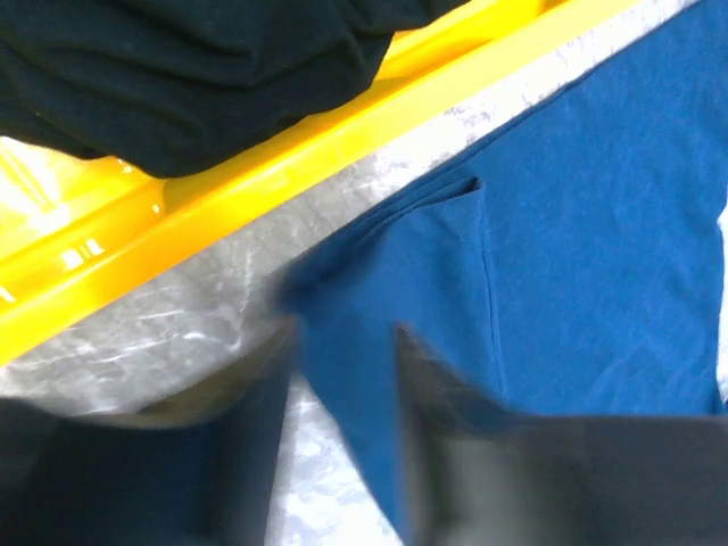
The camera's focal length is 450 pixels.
[request] Between the spot at (427, 425) and the spot at (578, 527), which is further from where the shot was taken? Reply in plain English.
[reply] Out of the spot at (578, 527) and the spot at (427, 425), the one further from the camera is the spot at (427, 425).
[request] Let me know the depth of the spot at (490, 151). Use inches. Reply in plain English.
[reply] The camera's distance to the spot at (490, 151) comes out to 8.7 in.
[request] Distance of the spot at (487, 59) from the lens? Use inches. Reply in plain English.
[reply] From where the picture was taken, the spot at (487, 59) is about 5.3 in away.
[request] Give an estimate of the distance between the spot at (642, 336) and the spot at (33, 263). Use inches. Reply in plain English.
[reply] The distance from the spot at (642, 336) to the spot at (33, 263) is 14.9 in.
[request] Which is closer: the spot at (33, 263), the spot at (594, 266)? Reply in plain English.
[reply] Comparing the spot at (33, 263) with the spot at (594, 266), the nearer to the camera is the spot at (33, 263).
[request] Estimate how far from the lens the spot at (642, 336) is. Use inches. Reply in plain English.
[reply] The spot at (642, 336) has a depth from the camera of 13.2 in.
